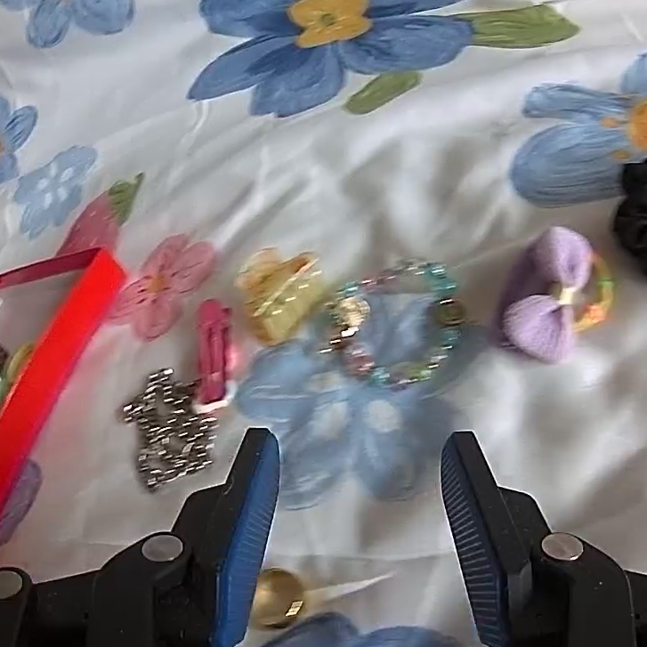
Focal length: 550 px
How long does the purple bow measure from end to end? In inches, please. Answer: 1.9
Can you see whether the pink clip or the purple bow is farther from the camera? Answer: pink clip
